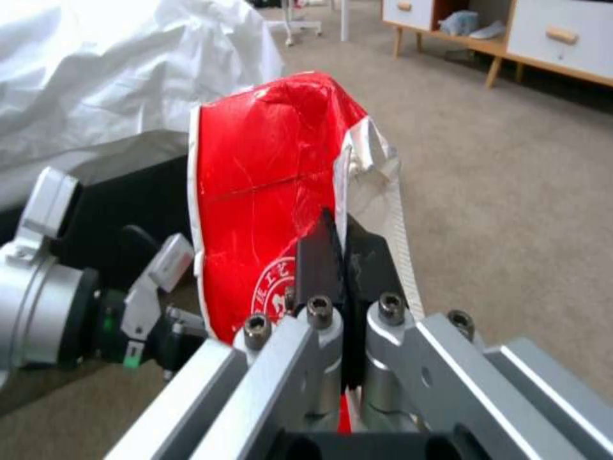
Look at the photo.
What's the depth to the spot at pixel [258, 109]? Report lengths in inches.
I'd estimate 5.4 in.
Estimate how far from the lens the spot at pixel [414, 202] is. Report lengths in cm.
Somewhere near 103.0 cm.
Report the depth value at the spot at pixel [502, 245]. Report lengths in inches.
Looks like 33.9 in.
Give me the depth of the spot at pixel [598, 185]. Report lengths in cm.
The spot at pixel [598, 185] sits about 99.6 cm away.
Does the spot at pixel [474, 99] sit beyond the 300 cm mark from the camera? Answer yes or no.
No.
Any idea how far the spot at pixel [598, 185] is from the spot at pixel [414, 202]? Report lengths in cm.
approx 58.6 cm
